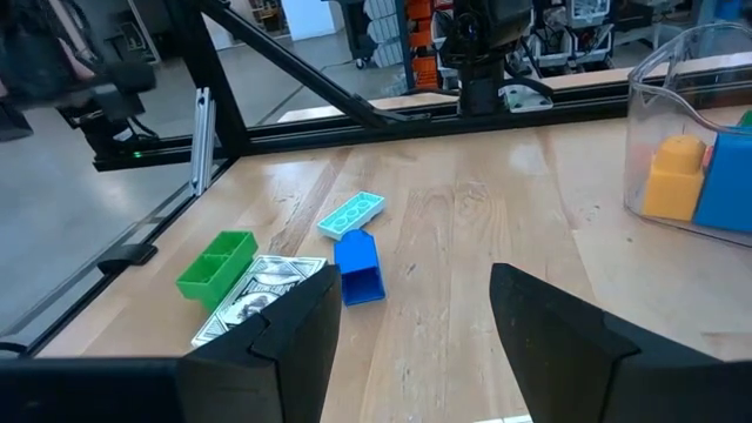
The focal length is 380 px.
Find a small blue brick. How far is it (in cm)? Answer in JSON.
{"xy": [356, 256], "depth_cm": 27.6}
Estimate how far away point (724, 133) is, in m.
0.239
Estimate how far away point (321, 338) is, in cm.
8.2
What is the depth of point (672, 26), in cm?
286.4
